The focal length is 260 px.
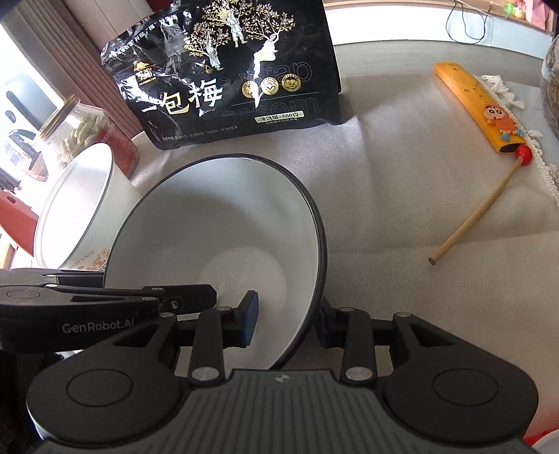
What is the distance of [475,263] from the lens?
14.5 cm

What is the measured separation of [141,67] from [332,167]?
22.7 centimetres

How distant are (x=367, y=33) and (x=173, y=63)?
51.60 inches

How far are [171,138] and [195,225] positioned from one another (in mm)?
186

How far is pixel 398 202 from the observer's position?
0.185 meters

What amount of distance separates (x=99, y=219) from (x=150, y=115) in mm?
150

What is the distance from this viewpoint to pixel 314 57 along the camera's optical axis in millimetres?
179

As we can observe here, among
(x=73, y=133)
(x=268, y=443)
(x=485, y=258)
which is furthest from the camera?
(x=73, y=133)

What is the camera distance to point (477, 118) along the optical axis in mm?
188

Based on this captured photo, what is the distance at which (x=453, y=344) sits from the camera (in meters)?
0.062

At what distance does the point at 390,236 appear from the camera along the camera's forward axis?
175 millimetres

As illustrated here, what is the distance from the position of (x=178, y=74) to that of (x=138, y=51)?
0.179 ft

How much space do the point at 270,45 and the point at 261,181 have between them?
0.142 metres

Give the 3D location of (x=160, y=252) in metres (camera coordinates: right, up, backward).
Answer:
(-0.079, -0.011, -0.156)

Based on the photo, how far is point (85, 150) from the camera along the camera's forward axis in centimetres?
22.8

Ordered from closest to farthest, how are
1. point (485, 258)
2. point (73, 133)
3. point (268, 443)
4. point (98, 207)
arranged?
point (268, 443), point (485, 258), point (98, 207), point (73, 133)

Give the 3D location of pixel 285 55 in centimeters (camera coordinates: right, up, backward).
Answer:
(0.3, 15.3, -18.4)

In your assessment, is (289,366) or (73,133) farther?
(73,133)

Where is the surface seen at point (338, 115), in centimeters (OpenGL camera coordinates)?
(5.3, 11.5, -22.7)

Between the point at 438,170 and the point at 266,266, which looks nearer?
the point at 266,266

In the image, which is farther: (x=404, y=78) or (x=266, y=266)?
(x=404, y=78)

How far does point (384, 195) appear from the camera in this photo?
0.627ft

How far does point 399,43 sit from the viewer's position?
0.997 m
